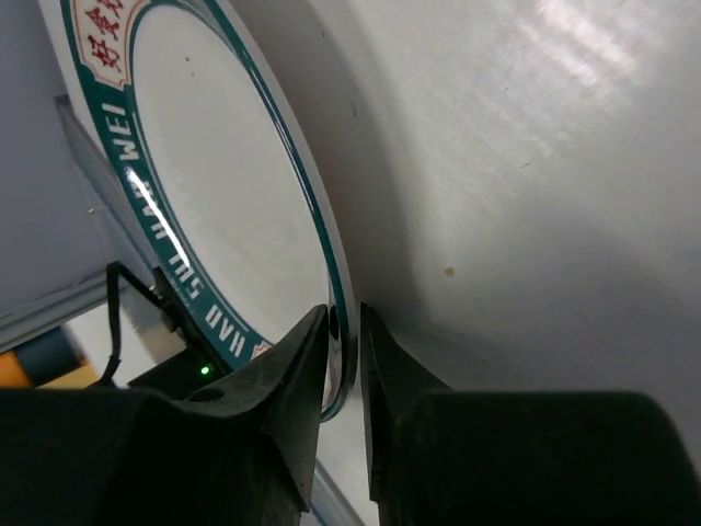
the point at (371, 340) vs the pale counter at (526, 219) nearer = pale counter at (526, 219)
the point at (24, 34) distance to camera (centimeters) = 34.5
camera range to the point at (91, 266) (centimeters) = 59.6
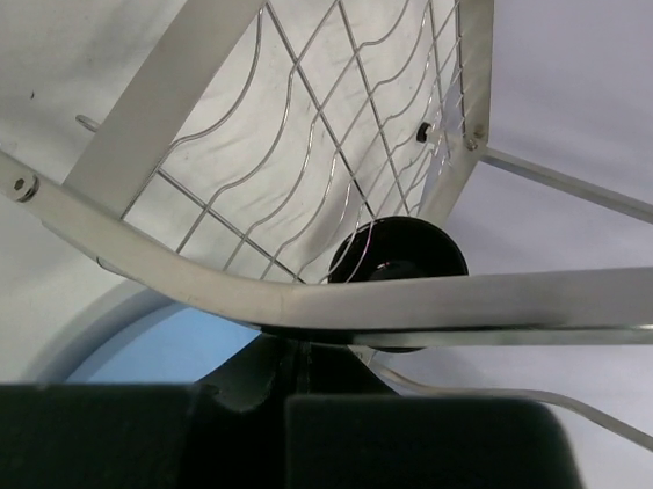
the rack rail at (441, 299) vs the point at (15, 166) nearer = rack rail at (441, 299)
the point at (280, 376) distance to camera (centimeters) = 8.3
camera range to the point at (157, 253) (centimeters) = 10.1
